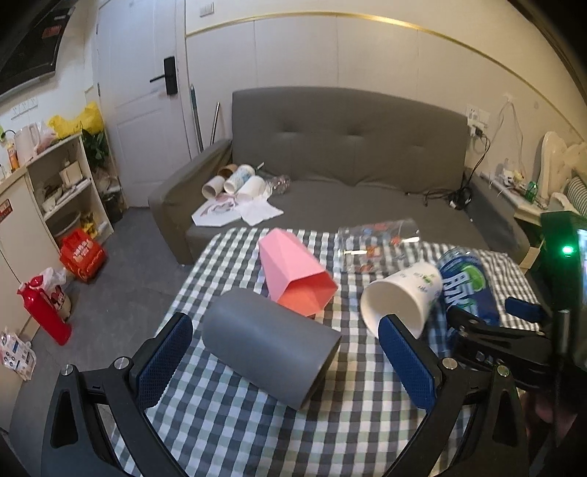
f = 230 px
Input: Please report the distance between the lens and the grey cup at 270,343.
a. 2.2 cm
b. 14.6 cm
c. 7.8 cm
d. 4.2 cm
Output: b
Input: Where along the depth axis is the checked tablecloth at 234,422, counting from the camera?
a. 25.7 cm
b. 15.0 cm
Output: b
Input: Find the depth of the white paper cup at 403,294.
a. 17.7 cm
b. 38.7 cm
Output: a
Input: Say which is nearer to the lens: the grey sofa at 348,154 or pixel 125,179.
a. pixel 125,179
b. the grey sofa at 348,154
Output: b
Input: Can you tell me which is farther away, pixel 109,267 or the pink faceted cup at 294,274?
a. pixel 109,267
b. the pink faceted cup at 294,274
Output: a
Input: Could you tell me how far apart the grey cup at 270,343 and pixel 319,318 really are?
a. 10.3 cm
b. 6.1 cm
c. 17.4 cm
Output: a
